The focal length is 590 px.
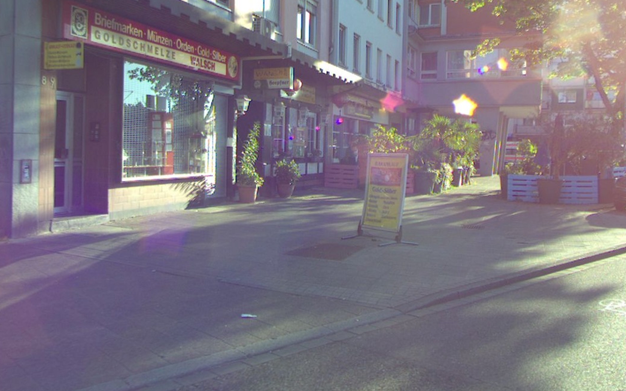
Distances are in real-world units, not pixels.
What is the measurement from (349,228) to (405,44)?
78.4ft

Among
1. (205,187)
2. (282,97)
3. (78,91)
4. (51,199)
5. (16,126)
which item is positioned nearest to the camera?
(16,126)

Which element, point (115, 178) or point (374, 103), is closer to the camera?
point (115, 178)

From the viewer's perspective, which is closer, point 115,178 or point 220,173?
point 115,178

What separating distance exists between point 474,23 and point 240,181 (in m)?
26.5

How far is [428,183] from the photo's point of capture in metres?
20.2

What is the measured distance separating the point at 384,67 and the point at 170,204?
19.2 m

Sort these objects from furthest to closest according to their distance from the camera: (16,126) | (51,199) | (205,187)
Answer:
(205,187)
(51,199)
(16,126)

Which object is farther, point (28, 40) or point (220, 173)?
point (220, 173)

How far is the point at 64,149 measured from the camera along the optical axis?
9960mm

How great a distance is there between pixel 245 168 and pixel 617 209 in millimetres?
9742

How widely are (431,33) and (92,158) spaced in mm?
30717

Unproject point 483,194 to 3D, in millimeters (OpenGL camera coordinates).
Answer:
(5383, 72, -20031)

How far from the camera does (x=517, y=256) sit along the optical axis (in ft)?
29.0

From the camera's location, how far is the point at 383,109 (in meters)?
29.3

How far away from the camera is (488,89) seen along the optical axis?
36.3 metres

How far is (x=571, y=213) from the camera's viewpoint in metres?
14.9

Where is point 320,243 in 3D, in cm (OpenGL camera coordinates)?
(9, -71, -927)

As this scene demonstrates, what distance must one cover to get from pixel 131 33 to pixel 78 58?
1.06 m

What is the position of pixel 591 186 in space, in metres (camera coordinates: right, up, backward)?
(8.04, 0.31, -18.64)

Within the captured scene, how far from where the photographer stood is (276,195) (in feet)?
53.6

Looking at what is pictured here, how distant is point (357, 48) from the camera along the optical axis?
83.2 feet

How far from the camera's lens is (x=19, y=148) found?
8.29m
